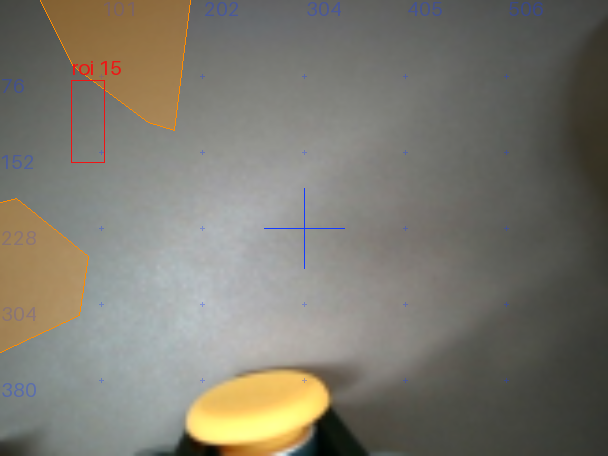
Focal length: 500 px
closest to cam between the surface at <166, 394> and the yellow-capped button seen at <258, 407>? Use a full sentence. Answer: Looking at the surface at <166, 394> and the yellow-capped button seen at <258, 407>, the camera sits closer to the yellow-capped button seen at <258, 407>.
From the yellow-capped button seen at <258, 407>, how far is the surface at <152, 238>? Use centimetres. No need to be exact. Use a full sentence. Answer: The estimated distance from the surface at <152, 238> to the yellow-capped button seen at <258, 407> is 7 cm.
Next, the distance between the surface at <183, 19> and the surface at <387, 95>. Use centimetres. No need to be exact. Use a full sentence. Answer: A straight line from the surface at <183, 19> to the surface at <387, 95> would be 7 cm long.
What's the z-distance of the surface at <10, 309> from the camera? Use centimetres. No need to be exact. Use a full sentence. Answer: The camera sees the surface at <10, 309> at a depth of 17 cm.
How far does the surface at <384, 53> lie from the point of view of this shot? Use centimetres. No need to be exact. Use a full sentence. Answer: From where the picture was taken, the surface at <384, 53> is about 16 cm away.
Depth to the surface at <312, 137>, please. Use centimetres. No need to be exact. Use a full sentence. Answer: From the viewpoint of this photo, the surface at <312, 137> is 16 cm away.
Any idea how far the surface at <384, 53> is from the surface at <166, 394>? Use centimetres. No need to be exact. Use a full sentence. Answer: The distance from the surface at <384, 53> to the surface at <166, 394> is 13 cm.
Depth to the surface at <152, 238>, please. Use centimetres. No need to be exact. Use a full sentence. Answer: From where the picture was taken, the surface at <152, 238> is about 17 cm away.
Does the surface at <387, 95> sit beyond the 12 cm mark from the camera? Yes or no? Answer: yes
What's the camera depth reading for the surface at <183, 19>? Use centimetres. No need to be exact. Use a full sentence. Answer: The camera depth at the surface at <183, 19> is 17 cm.
